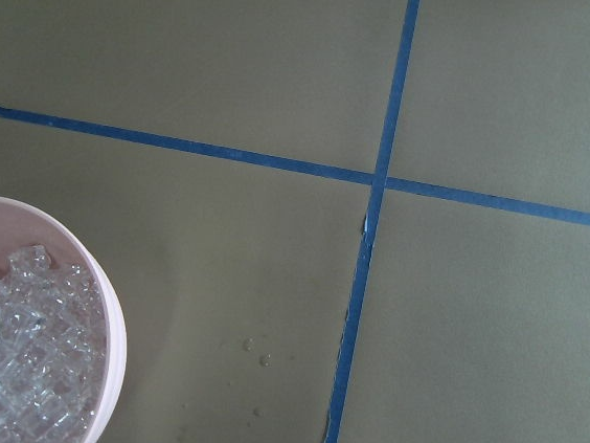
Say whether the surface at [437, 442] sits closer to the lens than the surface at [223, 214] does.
Yes.

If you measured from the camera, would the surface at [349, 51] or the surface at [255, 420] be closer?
surface at [255, 420]

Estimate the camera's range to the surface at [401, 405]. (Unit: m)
0.347

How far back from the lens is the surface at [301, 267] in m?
0.378

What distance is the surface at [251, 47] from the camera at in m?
0.433

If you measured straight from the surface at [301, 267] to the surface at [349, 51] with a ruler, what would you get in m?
0.196

